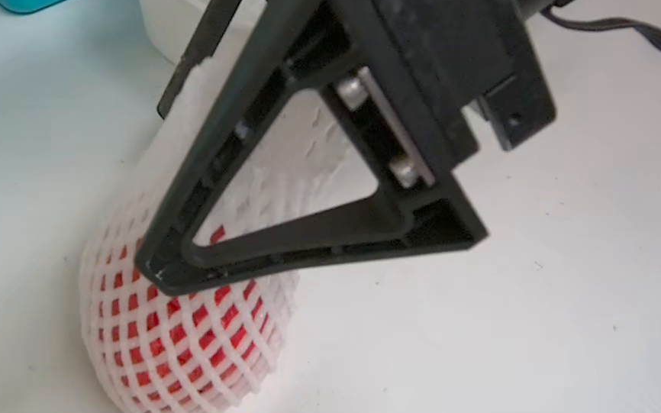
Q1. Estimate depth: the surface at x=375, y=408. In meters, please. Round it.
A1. 0.22

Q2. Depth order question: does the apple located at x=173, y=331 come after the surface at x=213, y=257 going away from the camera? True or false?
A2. True.

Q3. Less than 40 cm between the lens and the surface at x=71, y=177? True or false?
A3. True.

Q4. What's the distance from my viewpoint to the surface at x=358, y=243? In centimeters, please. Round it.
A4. 14

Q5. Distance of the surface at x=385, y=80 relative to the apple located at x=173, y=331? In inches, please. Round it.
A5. 4

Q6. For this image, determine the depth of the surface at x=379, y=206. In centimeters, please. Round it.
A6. 13

